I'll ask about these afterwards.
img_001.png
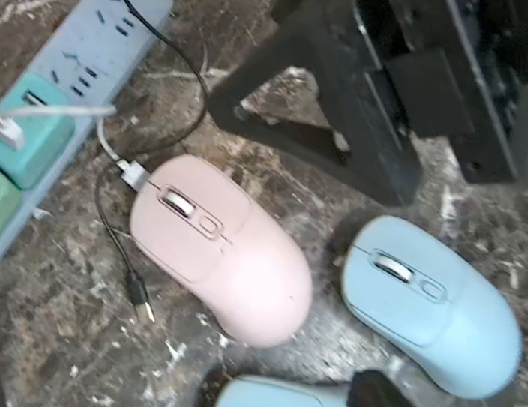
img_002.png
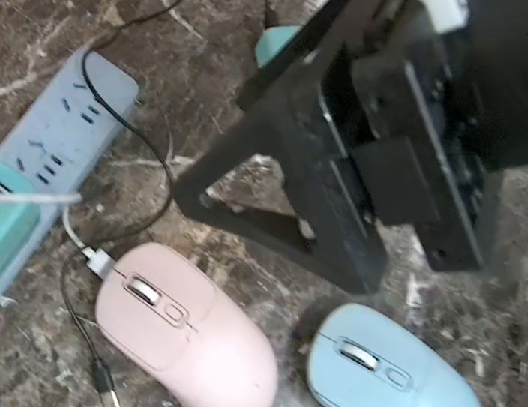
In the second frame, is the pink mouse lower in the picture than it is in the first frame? yes
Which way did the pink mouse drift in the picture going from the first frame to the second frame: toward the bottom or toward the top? toward the bottom
